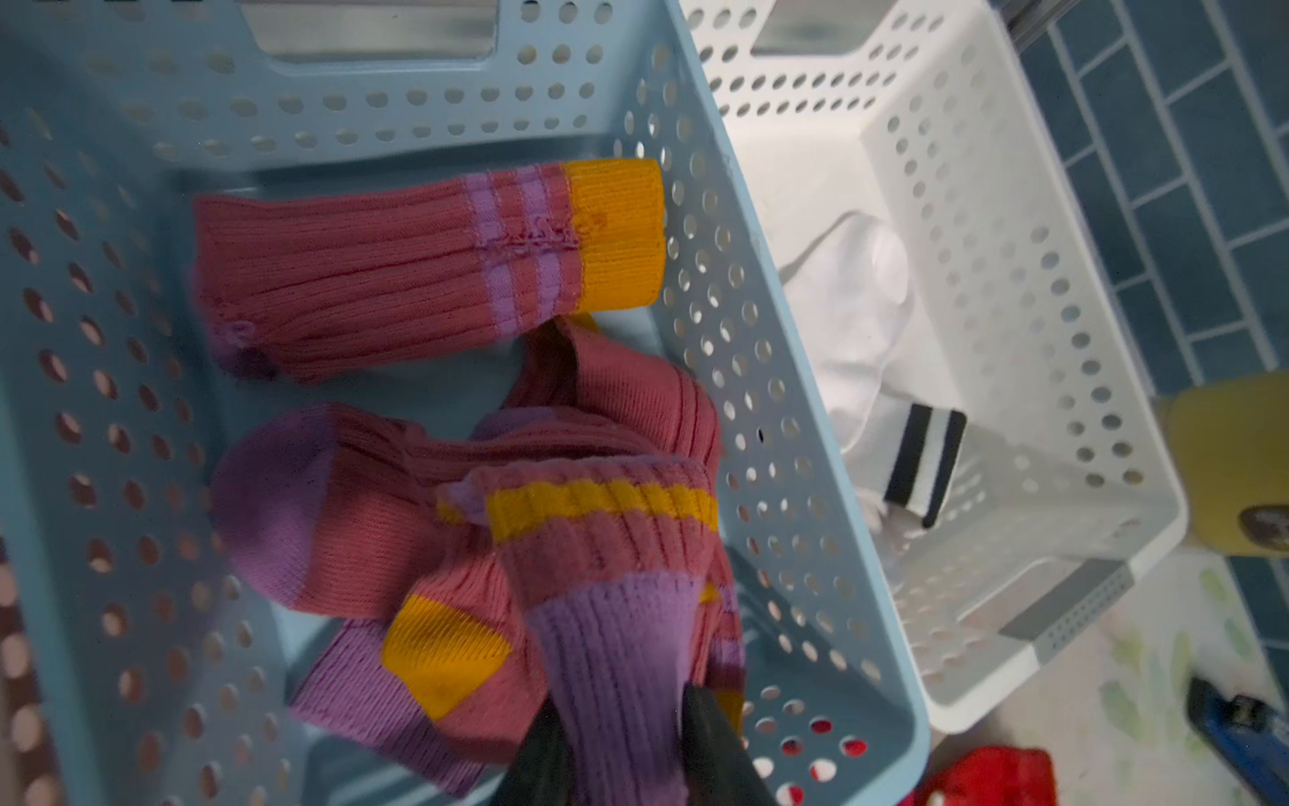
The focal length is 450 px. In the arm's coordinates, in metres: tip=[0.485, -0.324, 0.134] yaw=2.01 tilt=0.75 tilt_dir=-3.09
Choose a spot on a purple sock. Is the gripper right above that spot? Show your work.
Purple sock: pixel (613, 628)
Going straight down, the gripper lands at: (630, 686)
Error right in the image ≈ -0.007 m
Error up in the image ≈ 0.012 m
Image right, in the arm's axes = (cos(yaw), sin(yaw)) = (cos(2.01), sin(2.01)) = (-0.425, 0.905)
Image up, in the arm's axes = (-sin(yaw), cos(yaw)) = (-0.905, -0.425)
Move = error right × image right + error up × image up = -0.007 × (-0.425, 0.905) + 0.012 × (-0.905, -0.425) = (-0.008, -0.011) m
Goal = tip + move = (0.485, -0.324) + (-0.008, -0.011) = (0.477, -0.335) m
Length of the move = √((-0.008)² + (-0.011)²) = 0.014 m
Lined up (within 0.02 m)? 0.014 < 0.02, so yes
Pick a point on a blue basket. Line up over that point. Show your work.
Blue basket: pixel (391, 112)
Going straight down, the gripper lands at: (630, 686)
Error right in the image ≈ -0.073 m
Error up in the image ≈ 0.177 m
Image right, in the arm's axes = (cos(yaw), sin(yaw)) = (cos(2.01), sin(2.01)) = (-0.425, 0.905)
Image up, in the arm's axes = (-sin(yaw), cos(yaw)) = (-0.905, -0.425)
Move = error right × image right + error up × image up = -0.073 × (-0.425, 0.905) + 0.177 × (-0.905, -0.425) = (-0.129, -0.141) m
Goal = tip + move = (0.485, -0.324) + (-0.129, -0.141) = (0.356, -0.465) m
Length of the move = √((-0.129)² + (-0.141)²) = 0.191 m
Lined up to begin with (within 0.02 m)? 0.191 ≥ 0.02, so no
